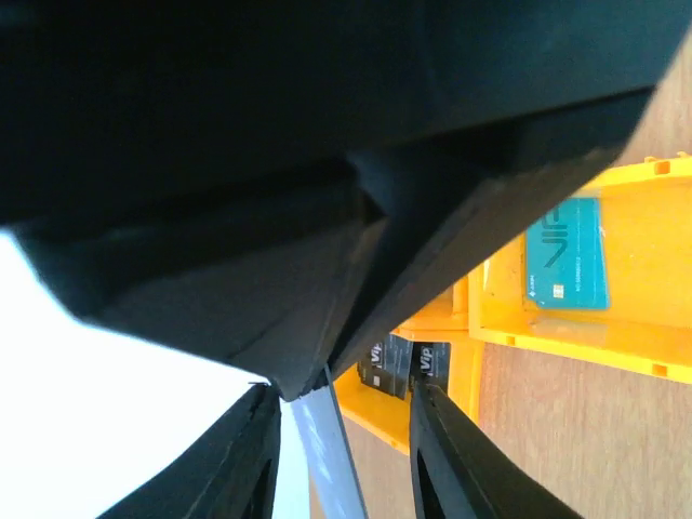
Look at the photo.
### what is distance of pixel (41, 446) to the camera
It's about 0.431 m away.

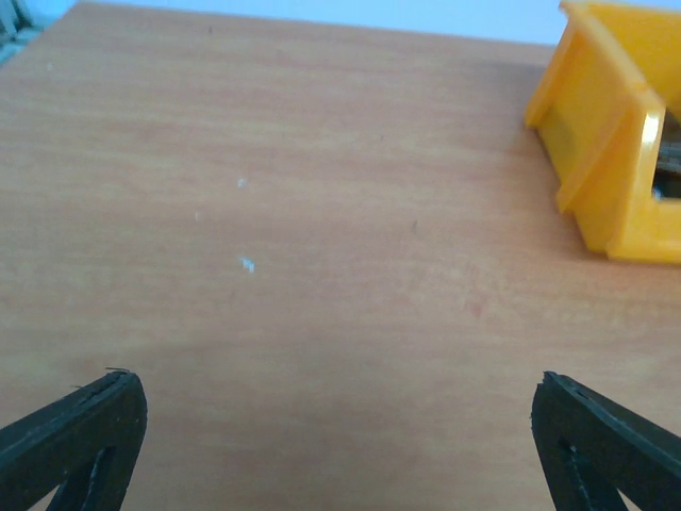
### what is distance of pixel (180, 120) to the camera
It's about 0.276 m away.

